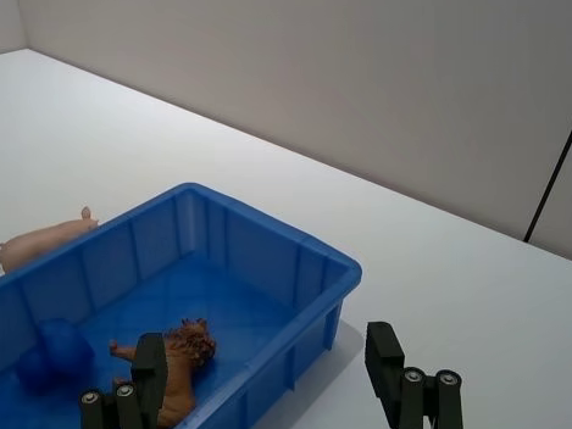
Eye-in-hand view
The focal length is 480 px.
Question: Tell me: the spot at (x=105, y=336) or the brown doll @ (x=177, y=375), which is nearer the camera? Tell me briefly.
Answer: The brown doll @ (x=177, y=375).

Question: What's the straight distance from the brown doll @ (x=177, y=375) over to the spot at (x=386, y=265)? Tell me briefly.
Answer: Straight line: 23.5 centimeters.

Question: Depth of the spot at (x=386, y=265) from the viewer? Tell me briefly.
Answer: 46.4 centimeters, roughly.

